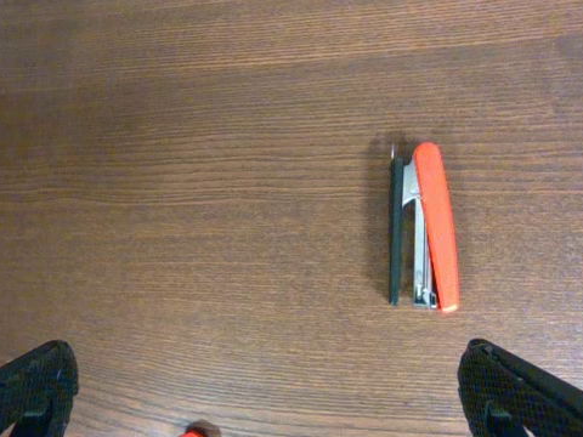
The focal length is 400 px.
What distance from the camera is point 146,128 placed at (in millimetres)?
311

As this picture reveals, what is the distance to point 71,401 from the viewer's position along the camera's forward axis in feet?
0.300

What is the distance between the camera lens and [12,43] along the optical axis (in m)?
0.348

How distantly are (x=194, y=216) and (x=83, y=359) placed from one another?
5.53 inches

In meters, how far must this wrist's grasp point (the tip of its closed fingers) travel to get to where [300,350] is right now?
0.180

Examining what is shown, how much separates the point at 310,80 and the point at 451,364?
0.215m

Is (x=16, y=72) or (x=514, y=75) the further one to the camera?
(x=16, y=72)

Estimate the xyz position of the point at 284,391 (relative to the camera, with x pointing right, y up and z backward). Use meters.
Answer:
(-0.005, -0.116, -0.264)

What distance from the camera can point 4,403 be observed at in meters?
0.068

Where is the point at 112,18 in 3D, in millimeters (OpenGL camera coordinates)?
(-155, 173, -332)

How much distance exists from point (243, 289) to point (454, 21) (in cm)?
23.9

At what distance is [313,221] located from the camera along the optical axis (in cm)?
27.7

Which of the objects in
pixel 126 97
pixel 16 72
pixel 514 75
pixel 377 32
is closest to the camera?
pixel 514 75

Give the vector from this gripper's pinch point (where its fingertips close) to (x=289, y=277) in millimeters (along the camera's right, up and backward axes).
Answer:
(4, -7, -179)

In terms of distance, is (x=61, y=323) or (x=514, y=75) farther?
(x=61, y=323)

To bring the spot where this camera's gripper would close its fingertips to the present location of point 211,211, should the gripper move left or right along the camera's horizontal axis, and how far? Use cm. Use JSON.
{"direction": "left", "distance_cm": 5.3}

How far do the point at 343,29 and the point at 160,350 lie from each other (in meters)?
0.271

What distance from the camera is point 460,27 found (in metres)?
0.278

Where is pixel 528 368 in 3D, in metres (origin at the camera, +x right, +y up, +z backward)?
(0.046, -0.029, -0.078)

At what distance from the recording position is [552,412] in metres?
0.068

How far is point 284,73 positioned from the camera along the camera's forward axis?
0.296 m

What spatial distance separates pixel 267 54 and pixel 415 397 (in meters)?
0.262

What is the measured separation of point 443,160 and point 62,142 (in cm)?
30.1

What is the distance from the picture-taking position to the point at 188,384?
27.6 centimetres

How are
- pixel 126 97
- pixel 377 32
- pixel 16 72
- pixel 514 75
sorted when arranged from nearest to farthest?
1. pixel 514 75
2. pixel 377 32
3. pixel 126 97
4. pixel 16 72

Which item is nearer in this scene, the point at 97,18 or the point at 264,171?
the point at 264,171

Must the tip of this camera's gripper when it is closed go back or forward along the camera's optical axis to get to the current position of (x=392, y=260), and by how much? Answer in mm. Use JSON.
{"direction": "forward", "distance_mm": 156}
